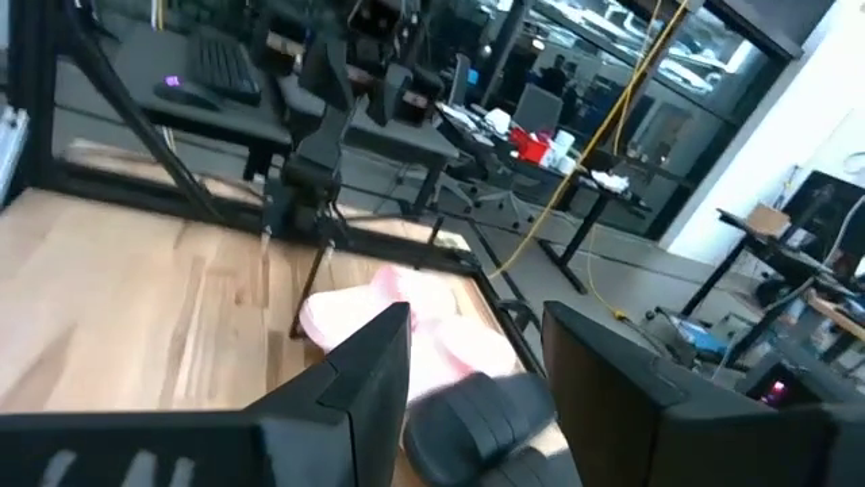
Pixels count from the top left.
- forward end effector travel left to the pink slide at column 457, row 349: 36.4 cm.
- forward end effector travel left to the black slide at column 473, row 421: 25.7 cm.
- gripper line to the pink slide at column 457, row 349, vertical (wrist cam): 25.6 cm down.
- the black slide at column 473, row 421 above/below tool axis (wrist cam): 26.8 cm down.
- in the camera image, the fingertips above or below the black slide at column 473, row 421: Above.
